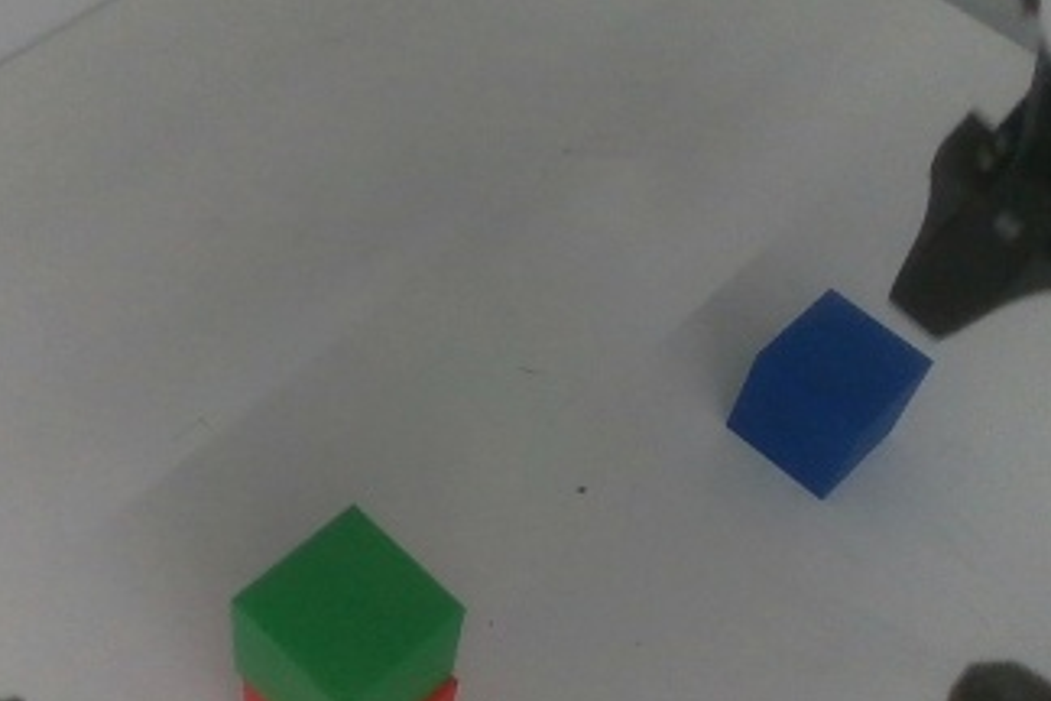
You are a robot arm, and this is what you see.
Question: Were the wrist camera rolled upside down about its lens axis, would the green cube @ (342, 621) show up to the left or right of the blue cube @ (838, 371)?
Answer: right

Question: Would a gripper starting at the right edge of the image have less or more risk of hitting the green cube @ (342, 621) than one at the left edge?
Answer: less

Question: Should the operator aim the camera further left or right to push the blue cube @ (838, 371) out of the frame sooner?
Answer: left

